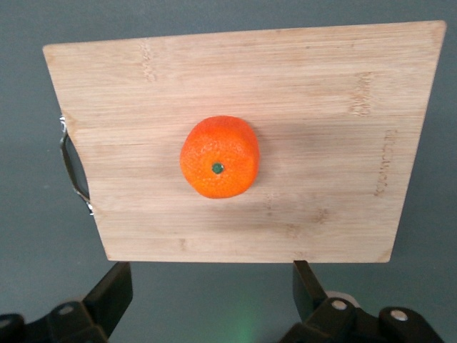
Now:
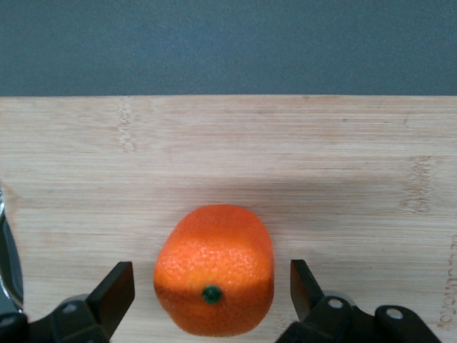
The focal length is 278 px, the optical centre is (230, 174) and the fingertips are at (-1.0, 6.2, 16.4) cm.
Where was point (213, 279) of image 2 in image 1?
[217, 157]
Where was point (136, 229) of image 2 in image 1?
[162, 139]
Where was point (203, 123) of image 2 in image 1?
[204, 56]
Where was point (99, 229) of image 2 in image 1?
[136, 140]
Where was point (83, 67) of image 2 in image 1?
[109, 15]
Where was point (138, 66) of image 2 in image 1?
[151, 11]
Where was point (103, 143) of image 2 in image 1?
[132, 76]
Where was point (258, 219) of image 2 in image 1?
[247, 125]
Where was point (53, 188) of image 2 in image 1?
[100, 112]
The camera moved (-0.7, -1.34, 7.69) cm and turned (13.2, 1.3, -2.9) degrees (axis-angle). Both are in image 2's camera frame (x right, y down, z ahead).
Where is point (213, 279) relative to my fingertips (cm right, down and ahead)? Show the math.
Same point in image 1: (217, 157)
Lens distortion: small
Without the rotation = (217, 157) rotated by (-13.2, -1.3, 2.9) degrees = (210, 221)
Shift in y = 221 - 279 = -58 px
Pixels from centre = 221 - 174 = 47 px
Depth = (focal length * move down - pixels from centre * move ahead) / shift = (278 * (-1.34) - 47 * 7.69) / (-58) = (-372.52 - 361.43) / (-58) = -733.95 / (-58) = 12.7 cm
Right of the camera = (x - centre x) * depth / focal length = (213 - 230) * 12.7 / 278 = -0.8 cm
Down from the camera = (y - centre y) * depth / focal length = (279 - 174) * 12.7 / 278 = 4.8 cm
Offset = (right, down, depth) - fingertips = (-0.8, 4.8, 12.7) - (-1.0, 6.2, 16.4) = (0.2, -1.4, -3.7) cm
Is that point where the fingertips would close? maybe
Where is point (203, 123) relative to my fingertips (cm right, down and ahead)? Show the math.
Same point in image 1: (204, 56)
Lens distortion: small
Without the rotation = (204, 56) rotated by (-13.2, -1.3, 2.9) degrees = (204, 125)
Shift in y = 125 - 123 = 2 px, too small to triangulate
Estimated depth ~ 17.0 cm
Right of the camera = (x - centre x) * depth / focal length = (203 - 230) * 17.0 / 278 = -1.7 cm
Down from the camera = (y - centre y) * depth / focal length = (123 - 174) * 17.0 / 278 = -3.1 cm
Offset = (right, down, depth) - fingertips = (-1.7, -3.1, 17.0) - (-1.0, 6.2, 16.4) = (-0.7, -9.3, 0.6) cm
Is that point where the fingertips would close? no
